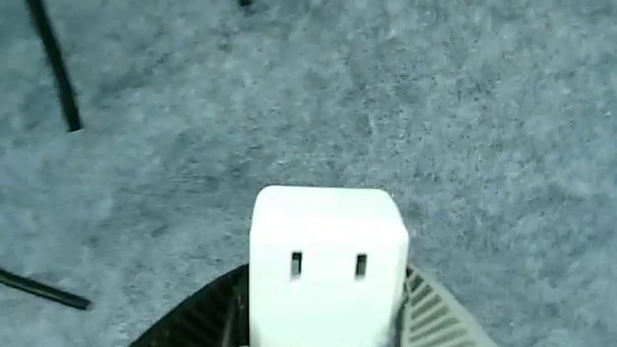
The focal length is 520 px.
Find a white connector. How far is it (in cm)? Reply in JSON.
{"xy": [326, 246], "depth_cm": 10.9}
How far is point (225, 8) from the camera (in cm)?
16.5
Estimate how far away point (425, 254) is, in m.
0.187
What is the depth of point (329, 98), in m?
0.171
